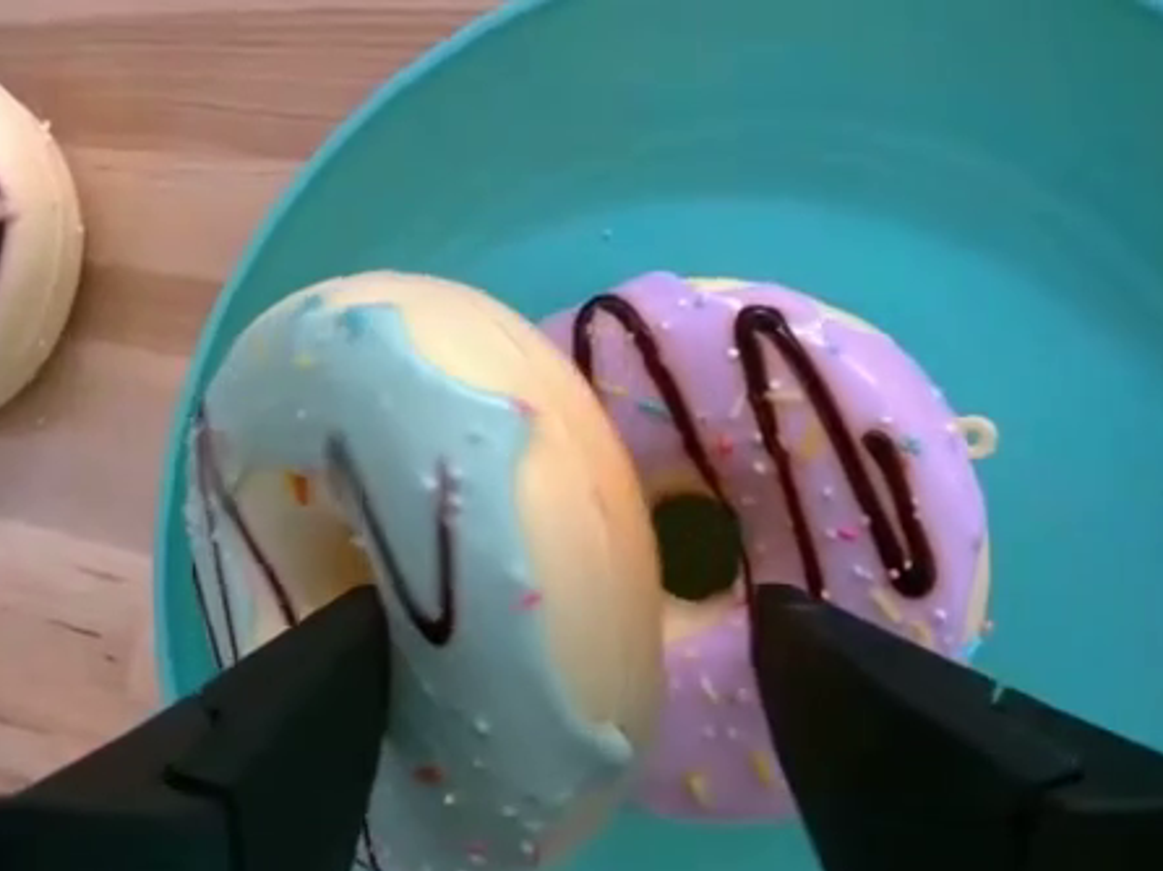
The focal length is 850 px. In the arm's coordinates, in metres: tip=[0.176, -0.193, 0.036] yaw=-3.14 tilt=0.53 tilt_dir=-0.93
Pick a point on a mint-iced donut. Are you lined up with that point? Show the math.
Mint-iced donut: at (434, 522)
Going straight down, the gripper lands at: (585, 617)
Offset right in the picture ≈ -0.011 m
Offset up in the picture ≈ 0.011 m
Picture right, in the arm's axes = (cos(yaw), sin(yaw)) = (cos(-3.14), sin(-3.14)) = (-1.000, -0.002)
Picture up, in the arm's axes = (-sin(yaw), cos(yaw)) = (0.002, -1.000)
Move = offset right × picture right + offset up × picture up = -0.011 × (-1.000, -0.002) + 0.011 × (0.002, -1.000) = (0.011, -0.011) m
New position = tip + move = (0.176, -0.193) + (0.011, -0.011) = (0.187, -0.204) m
Length of the move = √(0.011² + (-0.011)²) = 0.016 m
Lined up (within 0.02 m)? 0.016 < 0.02, so yes
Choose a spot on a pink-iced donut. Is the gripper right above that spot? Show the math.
Pink-iced donut: at (830, 470)
Going straight down, the gripper lands at: (585, 617)
Offset right in the picture ≈ 0.030 m
Offset up in the picture ≈ 0.018 m
Picture right, in the arm's axes = (cos(yaw), sin(yaw)) = (cos(-3.14), sin(-3.14)) = (-1.000, -0.002)
Picture up, in the arm's axes = (-sin(yaw), cos(yaw)) = (0.002, -1.000)
Move = offset right × picture right + offset up × picture up = 0.030 × (-1.000, -0.002) + 0.018 × (0.002, -1.000) = (-0.030, -0.018) m
New position = tip + move = (0.176, -0.193) + (-0.030, -0.018) = (0.146, -0.211) m
Length of the move = √((-0.030)² + (-0.018)²) = 0.035 m
Lined up (within 0.02 m)? 0.035 ≥ 0.02, so no
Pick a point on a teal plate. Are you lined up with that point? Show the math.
Teal plate: at (1114, 311)
Going straight down, the gripper lands at: (585, 617)
Offset right in the picture ≈ 0.073 m
Offset up in the picture ≈ 0.045 m
Picture right, in the arm's axes = (cos(yaw), sin(yaw)) = (cos(-3.14), sin(-3.14)) = (-1.000, -0.002)
Picture up, in the arm's axes = (-sin(yaw), cos(yaw)) = (0.002, -1.000)
Move = offset right × picture right + offset up × picture up = 0.073 × (-1.000, -0.002) + 0.045 × (0.002, -1.000) = (-0.073, -0.045) m
New position = tip + move = (0.176, -0.193) + (-0.073, -0.045) = (0.103, -0.238) m
Length of the move = √((-0.073)² + (-0.045)²) = 0.086 m
Lined up (within 0.02 m)? 0.086 ≥ 0.02, so no
